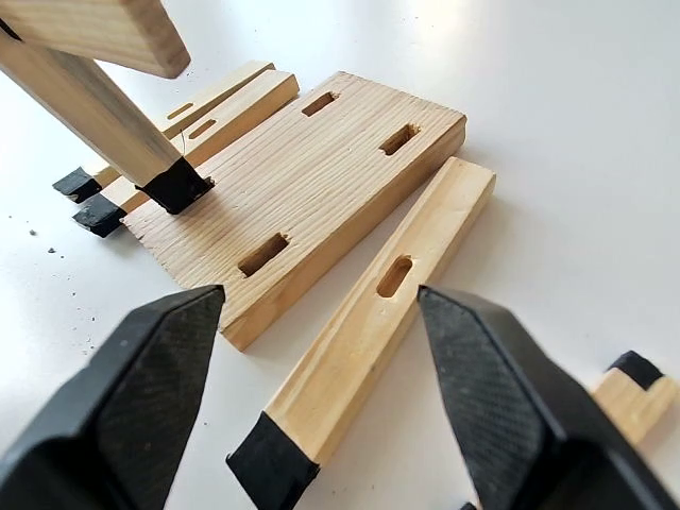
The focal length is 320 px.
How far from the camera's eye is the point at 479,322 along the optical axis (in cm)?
6.8

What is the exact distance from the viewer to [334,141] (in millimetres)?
221

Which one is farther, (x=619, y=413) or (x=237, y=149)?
(x=237, y=149)

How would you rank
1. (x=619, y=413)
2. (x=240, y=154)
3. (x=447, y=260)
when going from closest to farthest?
1. (x=619, y=413)
2. (x=447, y=260)
3. (x=240, y=154)

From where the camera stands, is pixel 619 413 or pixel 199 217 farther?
pixel 199 217

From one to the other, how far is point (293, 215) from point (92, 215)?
15.5 cm

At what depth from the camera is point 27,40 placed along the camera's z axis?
126 mm

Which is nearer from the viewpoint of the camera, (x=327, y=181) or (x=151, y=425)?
(x=151, y=425)

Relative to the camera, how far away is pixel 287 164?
0.708 ft

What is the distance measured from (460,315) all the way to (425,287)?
24 millimetres

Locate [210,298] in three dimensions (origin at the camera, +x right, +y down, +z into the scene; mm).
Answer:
(-35, 7, 92)

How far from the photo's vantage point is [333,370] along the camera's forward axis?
0.487 ft

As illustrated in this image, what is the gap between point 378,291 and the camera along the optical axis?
0.167m

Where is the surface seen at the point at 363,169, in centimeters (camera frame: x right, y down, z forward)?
(1.9, -6.6, 20.3)

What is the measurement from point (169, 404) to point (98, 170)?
0.865ft

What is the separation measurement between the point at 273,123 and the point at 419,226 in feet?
0.464

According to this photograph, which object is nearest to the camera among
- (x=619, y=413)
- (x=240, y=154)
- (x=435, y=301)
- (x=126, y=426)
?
(x=126, y=426)

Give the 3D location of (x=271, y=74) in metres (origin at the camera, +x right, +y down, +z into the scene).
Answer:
(-0.055, -0.176, 0.286)

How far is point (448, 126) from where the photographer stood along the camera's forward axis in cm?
20.7

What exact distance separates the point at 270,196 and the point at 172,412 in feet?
0.508

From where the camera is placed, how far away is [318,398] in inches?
5.63

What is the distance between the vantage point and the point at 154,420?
6.5 cm
